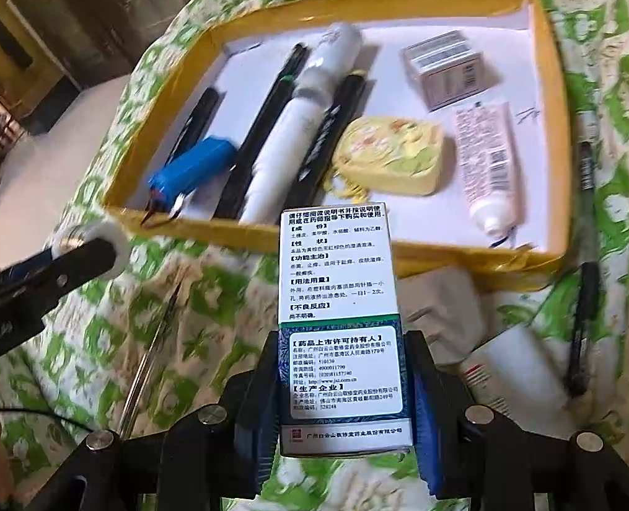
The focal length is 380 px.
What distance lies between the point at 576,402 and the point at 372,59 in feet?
0.919

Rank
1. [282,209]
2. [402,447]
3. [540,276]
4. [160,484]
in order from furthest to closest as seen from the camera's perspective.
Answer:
[282,209]
[540,276]
[402,447]
[160,484]

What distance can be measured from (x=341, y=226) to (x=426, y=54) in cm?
16.6

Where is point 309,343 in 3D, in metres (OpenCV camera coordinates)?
(-0.002, 0.024, 0.104)

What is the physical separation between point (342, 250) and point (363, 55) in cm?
23.9

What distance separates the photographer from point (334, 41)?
257mm

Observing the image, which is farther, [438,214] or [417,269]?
[438,214]

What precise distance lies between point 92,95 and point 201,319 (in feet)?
8.274

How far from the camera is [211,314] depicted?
238 millimetres

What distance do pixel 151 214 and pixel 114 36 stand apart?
208.5 cm

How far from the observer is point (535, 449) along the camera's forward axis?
6.3cm

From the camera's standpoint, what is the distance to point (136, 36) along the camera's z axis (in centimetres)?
160.9

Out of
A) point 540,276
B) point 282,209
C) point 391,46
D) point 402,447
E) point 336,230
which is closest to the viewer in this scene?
point 402,447

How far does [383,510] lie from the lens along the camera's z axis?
5.71 inches

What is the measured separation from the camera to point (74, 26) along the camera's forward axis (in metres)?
1.631

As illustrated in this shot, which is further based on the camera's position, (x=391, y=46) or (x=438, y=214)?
(x=391, y=46)

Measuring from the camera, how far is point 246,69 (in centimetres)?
33.6

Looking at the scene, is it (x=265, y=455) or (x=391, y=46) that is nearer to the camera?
(x=265, y=455)

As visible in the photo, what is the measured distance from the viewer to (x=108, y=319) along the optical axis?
10.48 inches

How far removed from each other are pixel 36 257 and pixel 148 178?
0.426ft

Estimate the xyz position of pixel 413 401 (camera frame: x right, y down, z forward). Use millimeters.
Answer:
(25, 38, 91)

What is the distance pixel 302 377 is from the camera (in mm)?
100

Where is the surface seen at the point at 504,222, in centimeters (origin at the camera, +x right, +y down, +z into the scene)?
(9.4, -1.6, 17.4)
